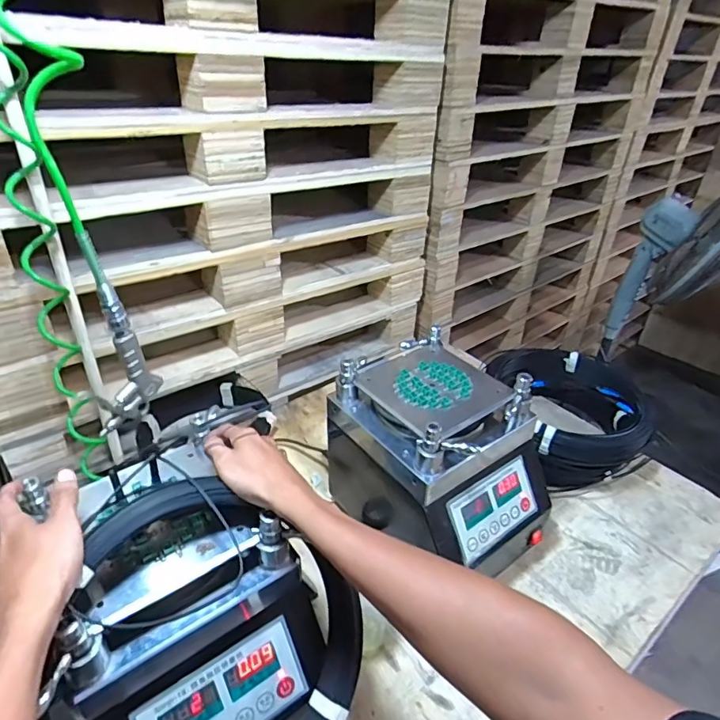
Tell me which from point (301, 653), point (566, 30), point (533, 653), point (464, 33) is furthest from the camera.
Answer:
point (566, 30)

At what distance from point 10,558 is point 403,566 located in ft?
0.98

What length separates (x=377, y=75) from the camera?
107.7 centimetres

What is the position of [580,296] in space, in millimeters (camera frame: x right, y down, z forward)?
(917, -265, 2021)

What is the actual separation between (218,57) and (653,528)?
106.4cm

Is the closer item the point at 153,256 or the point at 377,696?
the point at 377,696

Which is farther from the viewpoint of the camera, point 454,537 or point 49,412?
point 49,412

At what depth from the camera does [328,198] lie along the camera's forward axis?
118.7 centimetres

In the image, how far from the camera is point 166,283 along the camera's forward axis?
1033mm

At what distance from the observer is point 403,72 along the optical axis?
3.400 feet

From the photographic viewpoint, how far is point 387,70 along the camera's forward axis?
1.06 m

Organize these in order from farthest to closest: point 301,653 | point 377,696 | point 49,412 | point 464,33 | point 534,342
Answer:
point 534,342 → point 464,33 → point 49,412 → point 377,696 → point 301,653

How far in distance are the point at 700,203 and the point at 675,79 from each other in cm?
55.6

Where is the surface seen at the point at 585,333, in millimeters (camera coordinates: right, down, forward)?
(1039, -122, 2240)

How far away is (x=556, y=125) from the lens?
1.39 metres

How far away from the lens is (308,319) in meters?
1.19

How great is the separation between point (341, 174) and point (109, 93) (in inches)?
20.45

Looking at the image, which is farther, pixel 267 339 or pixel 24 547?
pixel 267 339

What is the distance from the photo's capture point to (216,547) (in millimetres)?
462

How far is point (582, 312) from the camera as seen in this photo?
83.30 inches

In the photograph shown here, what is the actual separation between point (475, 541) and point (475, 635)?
0.35 meters

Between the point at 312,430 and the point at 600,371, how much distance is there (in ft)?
2.01

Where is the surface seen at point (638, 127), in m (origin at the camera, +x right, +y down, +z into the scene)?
(0.940, -0.783, 1.636)
